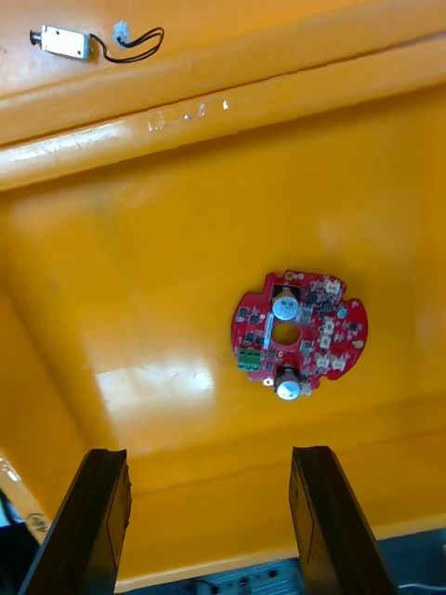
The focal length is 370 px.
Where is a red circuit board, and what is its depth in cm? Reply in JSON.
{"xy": [332, 336], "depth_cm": 24.4}
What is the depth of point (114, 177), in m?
0.206
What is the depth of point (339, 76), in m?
0.134
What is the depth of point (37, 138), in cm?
13.7
